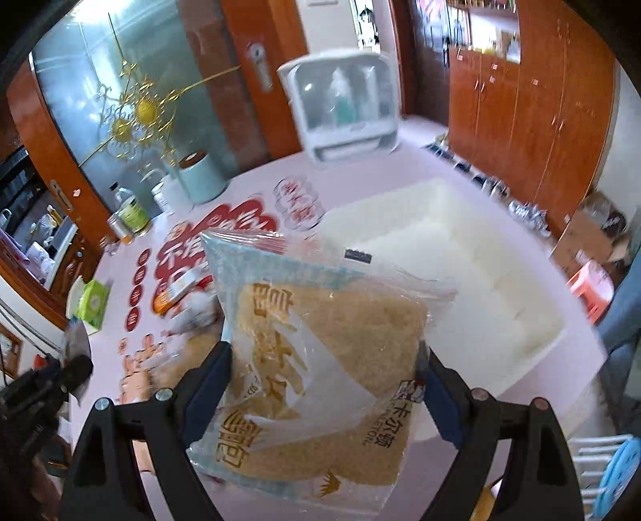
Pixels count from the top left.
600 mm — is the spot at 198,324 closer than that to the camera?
Yes
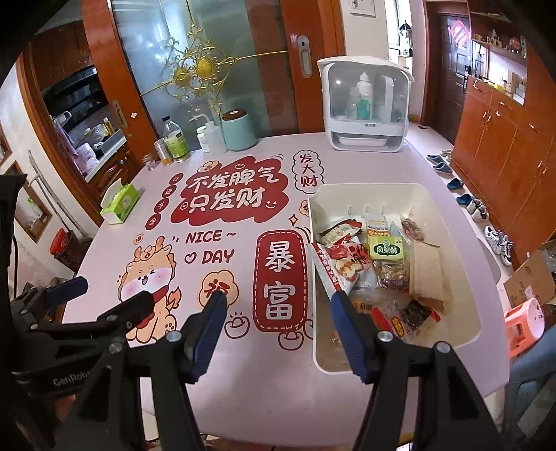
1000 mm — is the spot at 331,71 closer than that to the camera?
Yes
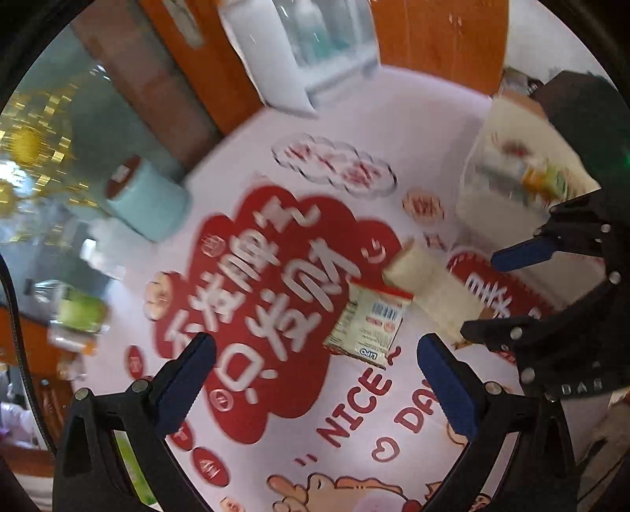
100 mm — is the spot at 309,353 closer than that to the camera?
No
